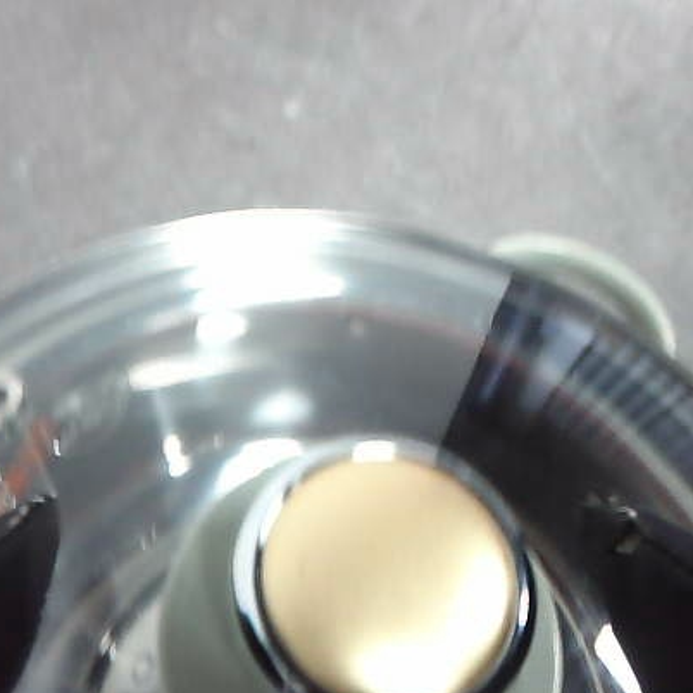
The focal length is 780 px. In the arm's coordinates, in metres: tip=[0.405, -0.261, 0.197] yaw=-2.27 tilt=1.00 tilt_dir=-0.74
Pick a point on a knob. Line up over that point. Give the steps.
Knob: at (388, 590)
Going straight down, the gripper lands at: (320, 516)
Error right in the picture: about 0.010 m
Error up in the picture: about -0.015 m
Picture right, in the arm's axes = (cos(yaw), sin(yaw)) = (cos(-2.27), sin(-2.27)) = (-0.644, -0.765)
Picture up, in the arm's axes = (-sin(yaw), cos(yaw)) = (0.765, -0.644)
Move = error right * picture right + error up * picture up = 0.010 * (-0.644, -0.765) + (-0.015) * (0.765, -0.644) = (-0.018, 0.002) m
New position = tip + move = (0.405, -0.261) + (-0.018, 0.002) = (0.387, -0.259) m
Length of the move = sqrt((-0.018)^2 + 0.002^2) = 0.018 m
Lined up to begin with (within 0.02 m)? 0.018 < 0.02, so yes
